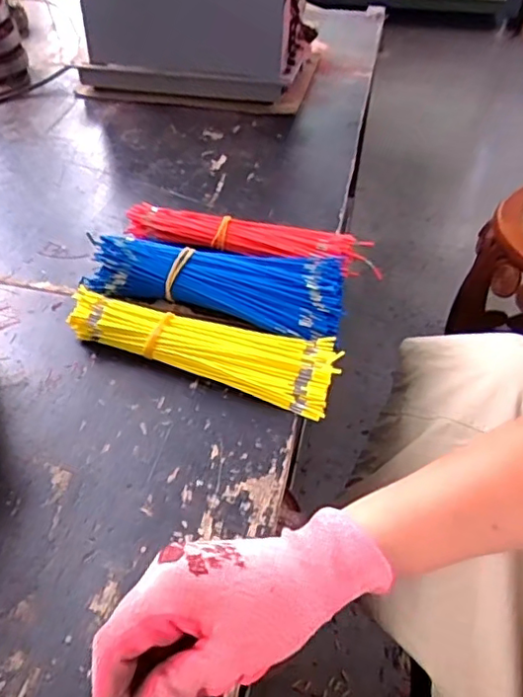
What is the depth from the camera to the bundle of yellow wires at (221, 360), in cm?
52.2
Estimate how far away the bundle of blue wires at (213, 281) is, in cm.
57.0
